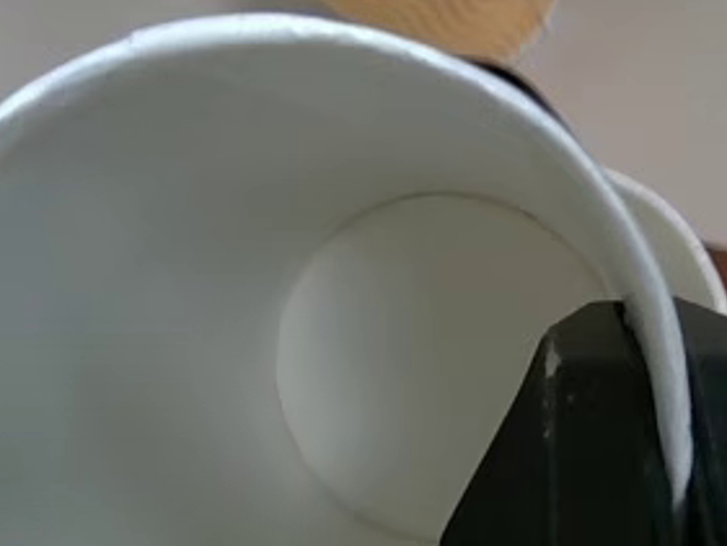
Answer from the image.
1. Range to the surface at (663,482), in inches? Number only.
2.5
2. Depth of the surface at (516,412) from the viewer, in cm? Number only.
7.0
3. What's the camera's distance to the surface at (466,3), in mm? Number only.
261
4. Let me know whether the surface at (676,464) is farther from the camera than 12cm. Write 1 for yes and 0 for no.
0
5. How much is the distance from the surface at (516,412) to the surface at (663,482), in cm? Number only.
1.1
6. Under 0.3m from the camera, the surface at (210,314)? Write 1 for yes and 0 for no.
1
